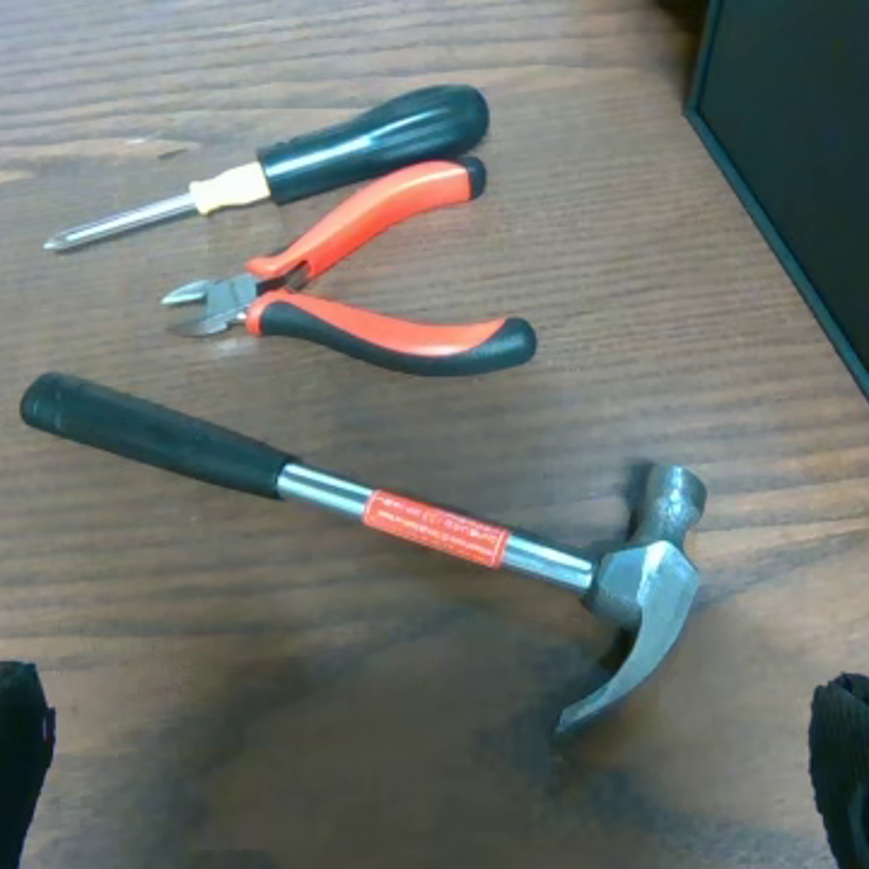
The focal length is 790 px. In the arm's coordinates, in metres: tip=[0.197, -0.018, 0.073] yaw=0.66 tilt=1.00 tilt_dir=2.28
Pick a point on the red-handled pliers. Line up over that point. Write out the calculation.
Red-handled pliers: pixel (413, 348)
Going straight down, the gripper lands at: (458, 793)
Gap right in the image ≈ -0.011 m
Gap up in the image ≈ 0.108 m
Image right, in the arm's axes = (cos(yaw), sin(yaw)) = (cos(0.66), sin(0.66)) = (0.790, 0.613)
Image up, in the arm's axes = (-sin(yaw), cos(yaw)) = (-0.613, 0.790)
Move = gap right × image right + gap up × image up = -0.011 × (0.790, 0.613) + 0.108 × (-0.613, 0.790) = (-0.075, 0.079) m
Goal = tip + move = (0.197, -0.018) + (-0.075, 0.079) = (0.122, 0.061) m
Length of the move = √((-0.075)² + 0.079²) = 0.109 m
Lined up to begin with (within 0.02 m)? 0.109 ≥ 0.02, so no
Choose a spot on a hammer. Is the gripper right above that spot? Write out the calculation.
Hammer: pixel (633, 582)
Going straight down, the gripper lands at: (458, 793)
Gap right in the image ≈ 0.039 m
Gap up in the image ≈ 0.041 m
Image right, in the arm's axes = (cos(yaw), sin(yaw)) = (cos(0.66), sin(0.66)) = (0.790, 0.613)
Image up, in the arm's axes = (-sin(yaw), cos(yaw)) = (-0.613, 0.790)
Move = gap right × image right + gap up × image up = 0.039 × (0.790, 0.613) + 0.041 × (-0.613, 0.790) = (0.006, 0.056) m
Goal = tip + move = (0.197, -0.018) + (0.006, 0.056) = (0.203, 0.038) m
Length of the move = √(0.006² + 0.056²) = 0.056 m
Lined up (within 0.02 m)? 0.056 ≥ 0.02, so no
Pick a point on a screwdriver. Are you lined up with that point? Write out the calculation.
Screwdriver: pixel (418, 129)
Going straight down, the gripper lands at: (458, 793)
Gap right in the image ≈ -0.011 m
Gap up in the image ≈ 0.192 m
Image right, in the arm's axes = (cos(yaw), sin(yaw)) = (cos(0.66), sin(0.66)) = (0.790, 0.613)
Image up, in the arm's axes = (-sin(yaw), cos(yaw)) = (-0.613, 0.790)
Move = gap right × image right + gap up × image up = -0.011 × (0.790, 0.613) + 0.192 × (-0.613, 0.790) = (-0.126, 0.145) m
Goal = tip + move = (0.197, -0.018) + (-0.126, 0.145) = (0.071, 0.127) m
Length of the move = √((-0.126)² + 0.145²) = 0.192 m
Lined up (within 0.02 m)? 0.192 ≥ 0.02, so no
